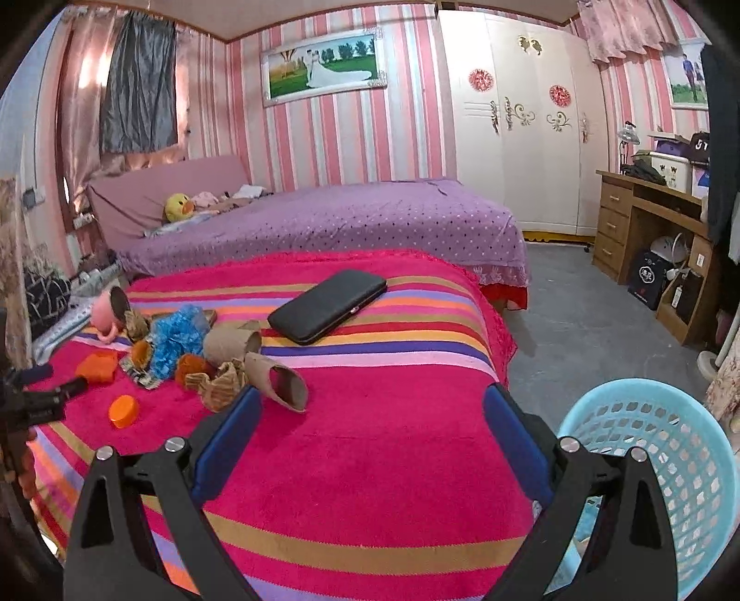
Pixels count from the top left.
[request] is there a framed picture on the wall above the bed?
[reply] yes, there is
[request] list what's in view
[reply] A striped cover with a black case, cardboard tubes, crumpled paper, a blue crumpled item, orange bits and a pink cup on it, plus a light blue basket, a purple-covered bed, a wardrobe and a wooden desk.
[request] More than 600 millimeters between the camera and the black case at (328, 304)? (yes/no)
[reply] no
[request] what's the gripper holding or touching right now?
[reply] Nothing, the front gripper's jaws are open and empty.
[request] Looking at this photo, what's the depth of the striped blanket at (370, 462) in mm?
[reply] 173
